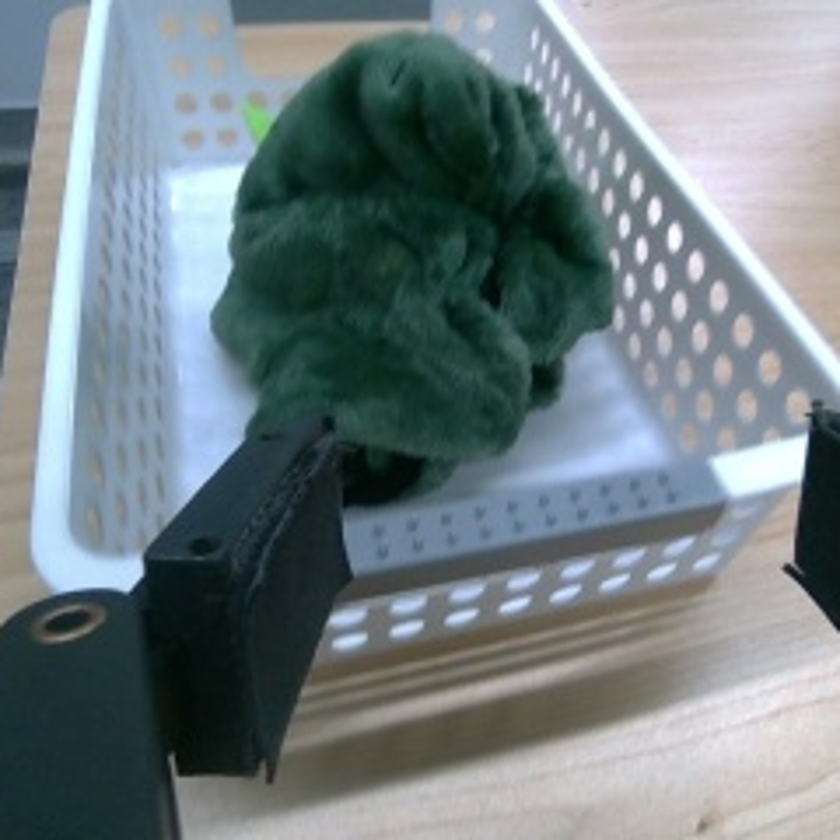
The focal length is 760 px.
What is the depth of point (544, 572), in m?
0.183
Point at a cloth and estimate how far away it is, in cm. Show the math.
Location: (407, 264)
Endpoints: (248, 164), (558, 381)
Span in pixels = √((558 − 248)² + (381 − 164)²) = 378 px
Real span ≈ 11.0 cm
Depth = focal length × real span / span in pixels = 760 × 11.0 / 378 = 22.1 cm
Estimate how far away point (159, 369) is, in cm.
23.5
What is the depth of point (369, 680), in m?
0.197
